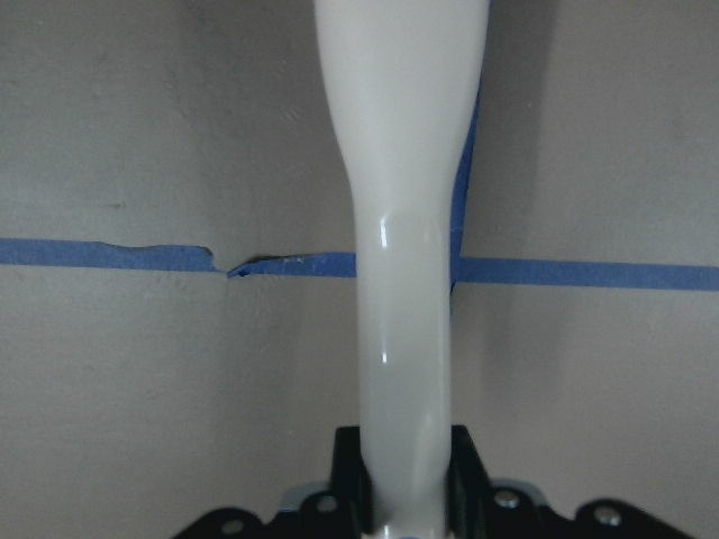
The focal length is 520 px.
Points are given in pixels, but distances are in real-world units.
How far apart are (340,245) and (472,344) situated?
6.5 centimetres

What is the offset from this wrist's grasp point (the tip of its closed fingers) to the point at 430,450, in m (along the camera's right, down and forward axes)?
(0.006, -0.012, -0.028)

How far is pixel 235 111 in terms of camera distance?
0.17 meters

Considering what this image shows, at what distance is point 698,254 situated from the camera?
191 mm

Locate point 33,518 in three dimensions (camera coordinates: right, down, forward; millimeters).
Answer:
(-148, 111, 233)

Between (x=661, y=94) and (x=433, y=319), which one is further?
(x=661, y=94)

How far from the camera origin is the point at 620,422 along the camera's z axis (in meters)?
0.22

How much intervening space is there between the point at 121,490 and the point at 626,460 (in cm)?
22.2

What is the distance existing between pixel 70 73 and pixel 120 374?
11.1cm

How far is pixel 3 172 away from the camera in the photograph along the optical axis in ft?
0.57

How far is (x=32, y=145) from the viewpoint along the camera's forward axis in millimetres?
170

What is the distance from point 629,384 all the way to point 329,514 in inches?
6.10

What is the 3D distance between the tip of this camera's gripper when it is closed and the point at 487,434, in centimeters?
7.3

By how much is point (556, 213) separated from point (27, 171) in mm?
181

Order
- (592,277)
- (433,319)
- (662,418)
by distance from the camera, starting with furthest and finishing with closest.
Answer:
(662,418), (592,277), (433,319)

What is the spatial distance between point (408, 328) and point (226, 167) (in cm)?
8.8

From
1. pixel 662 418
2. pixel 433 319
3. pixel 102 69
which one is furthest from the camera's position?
pixel 662 418

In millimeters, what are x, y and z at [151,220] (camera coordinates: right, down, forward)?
(-73, -18, 181)

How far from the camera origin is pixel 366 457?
0.14 m

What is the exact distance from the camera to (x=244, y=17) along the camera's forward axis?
0.516 ft

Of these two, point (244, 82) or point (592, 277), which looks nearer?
point (244, 82)

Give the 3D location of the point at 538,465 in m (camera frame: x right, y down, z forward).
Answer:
(0.078, 0.085, 0.228)

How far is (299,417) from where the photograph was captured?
0.21 meters

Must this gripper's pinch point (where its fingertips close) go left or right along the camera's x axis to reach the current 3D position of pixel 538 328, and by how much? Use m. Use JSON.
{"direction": "right", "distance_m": 0.056}

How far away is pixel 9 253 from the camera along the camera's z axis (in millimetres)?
184

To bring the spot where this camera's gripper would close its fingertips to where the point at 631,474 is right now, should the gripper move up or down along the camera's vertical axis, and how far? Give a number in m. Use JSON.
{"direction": "down", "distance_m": 0.033}

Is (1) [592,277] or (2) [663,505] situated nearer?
(1) [592,277]
